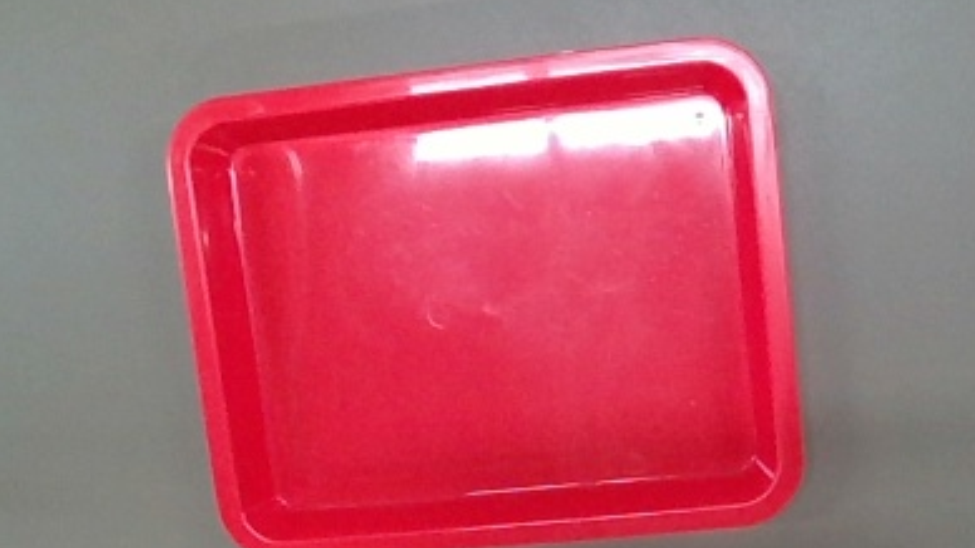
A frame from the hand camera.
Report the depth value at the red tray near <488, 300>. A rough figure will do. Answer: 0.56 metres or so.
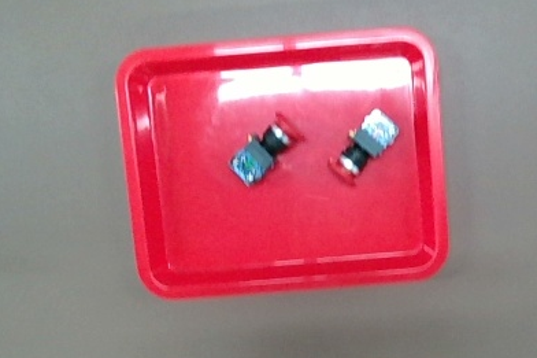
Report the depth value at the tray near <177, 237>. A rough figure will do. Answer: 0.59 metres or so.
